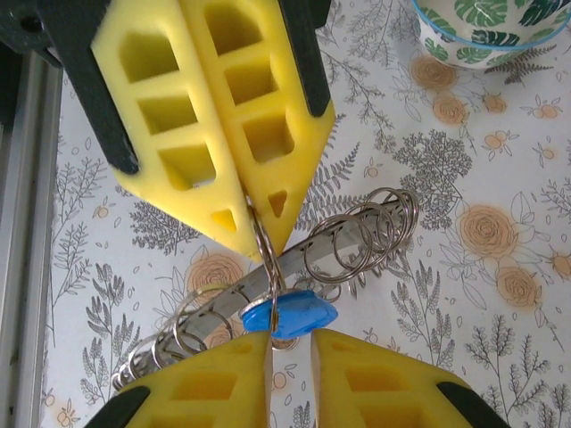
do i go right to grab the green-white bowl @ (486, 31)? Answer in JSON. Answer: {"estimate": true}
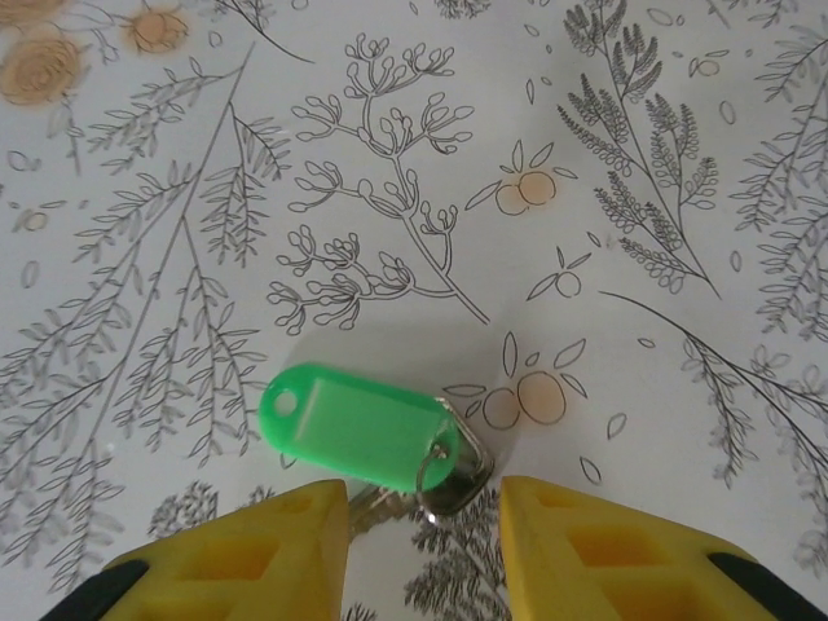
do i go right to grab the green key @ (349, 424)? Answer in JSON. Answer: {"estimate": false}
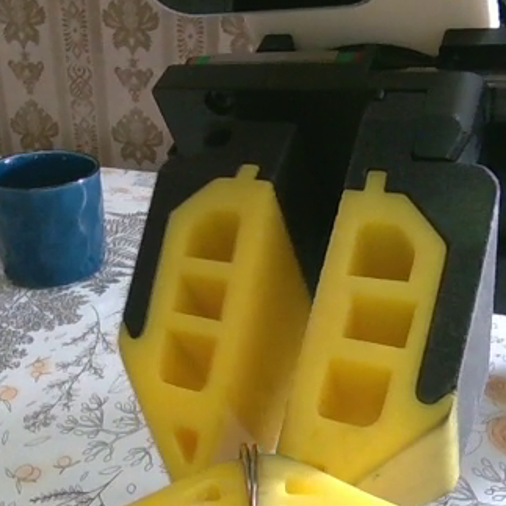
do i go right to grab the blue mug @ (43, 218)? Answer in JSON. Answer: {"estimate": false}
